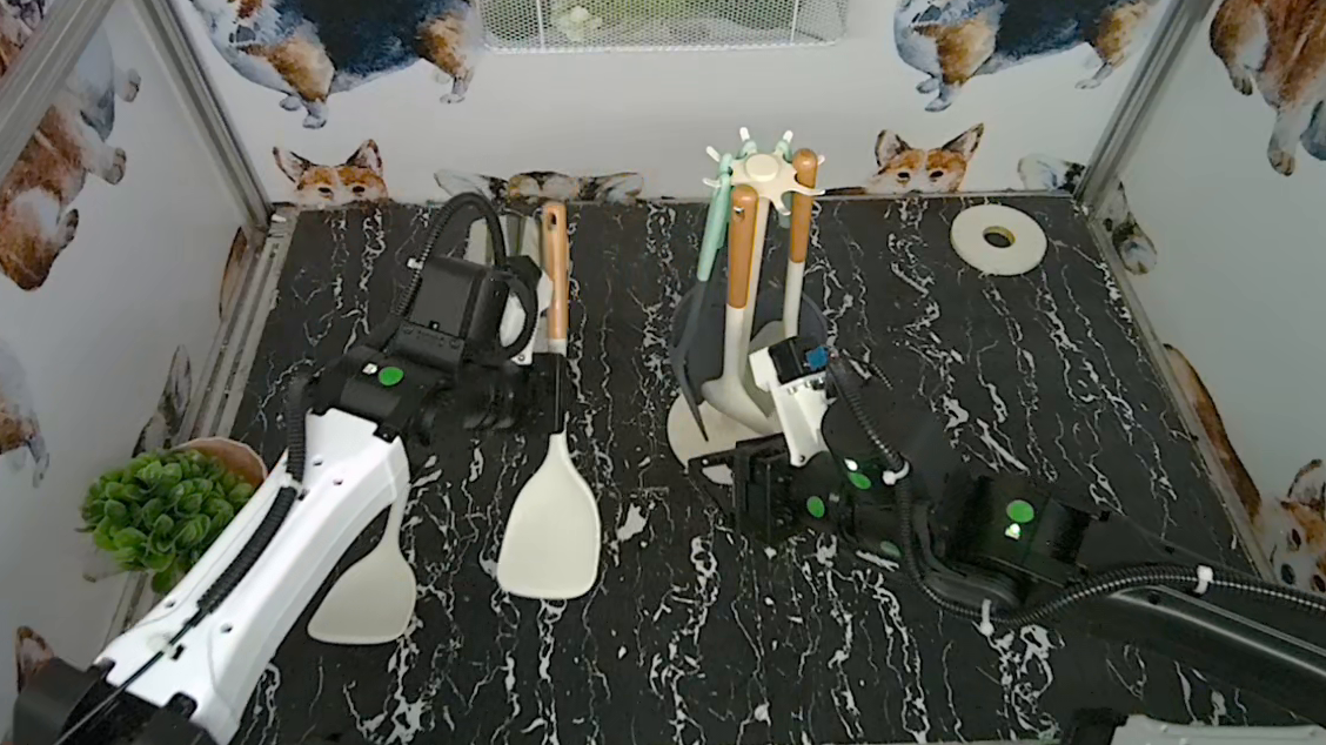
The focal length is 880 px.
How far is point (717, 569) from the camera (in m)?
0.902
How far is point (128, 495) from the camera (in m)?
0.765
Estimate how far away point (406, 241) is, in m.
1.207
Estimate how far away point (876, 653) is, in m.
0.855
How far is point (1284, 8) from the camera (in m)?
0.923
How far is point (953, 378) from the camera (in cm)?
105.0
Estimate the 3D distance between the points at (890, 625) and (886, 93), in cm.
64.8
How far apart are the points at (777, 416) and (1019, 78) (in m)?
0.712
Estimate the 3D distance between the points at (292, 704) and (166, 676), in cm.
46.6
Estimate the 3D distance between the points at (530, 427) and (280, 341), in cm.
53.2
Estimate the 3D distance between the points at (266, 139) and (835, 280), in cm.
77.8
